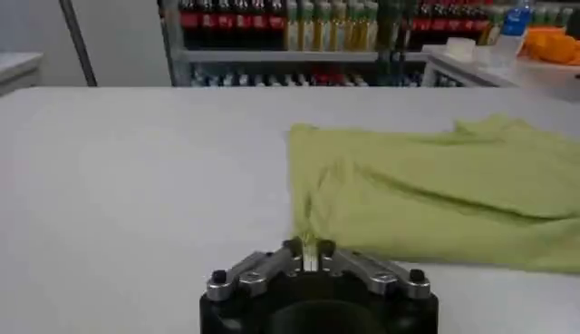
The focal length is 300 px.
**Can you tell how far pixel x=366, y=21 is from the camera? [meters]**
approximately 1.318 meters

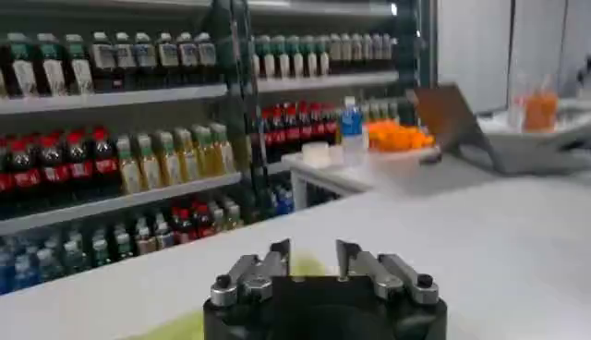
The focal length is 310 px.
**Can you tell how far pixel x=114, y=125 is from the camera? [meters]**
approximately 1.317 meters

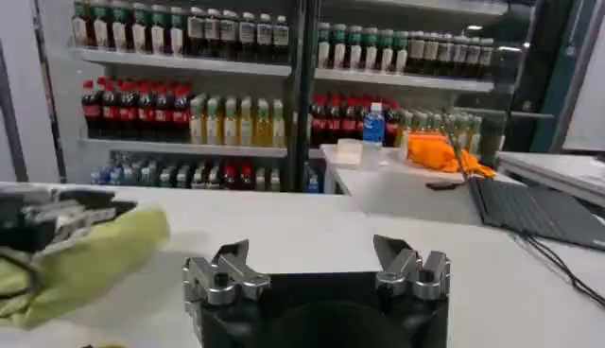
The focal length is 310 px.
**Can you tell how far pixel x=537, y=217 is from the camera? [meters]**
approximately 0.683 meters

